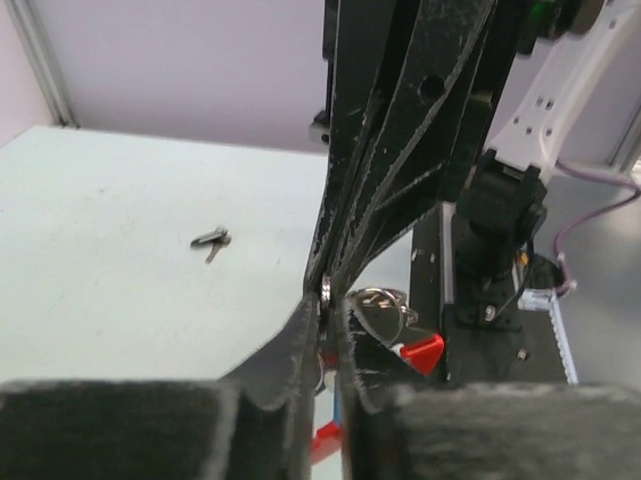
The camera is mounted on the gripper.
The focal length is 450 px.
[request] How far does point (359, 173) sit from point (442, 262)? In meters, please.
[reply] 0.431
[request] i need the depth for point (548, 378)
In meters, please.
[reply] 0.430
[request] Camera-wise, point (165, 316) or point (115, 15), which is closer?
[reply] point (165, 316)
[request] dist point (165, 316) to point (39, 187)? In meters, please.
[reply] 0.357
